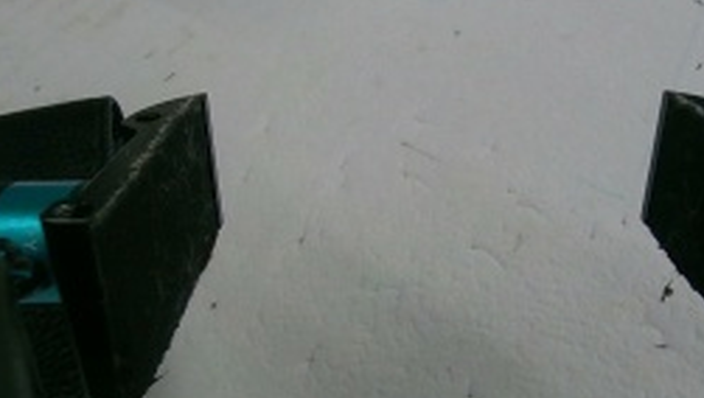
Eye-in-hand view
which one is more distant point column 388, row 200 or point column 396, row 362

Point column 388, row 200

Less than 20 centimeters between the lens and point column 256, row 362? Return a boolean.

True

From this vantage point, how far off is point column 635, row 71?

19.0 centimeters

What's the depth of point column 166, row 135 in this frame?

9.5 centimeters

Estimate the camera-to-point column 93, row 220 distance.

7.4 centimeters

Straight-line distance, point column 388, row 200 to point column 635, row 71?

9.3 centimeters

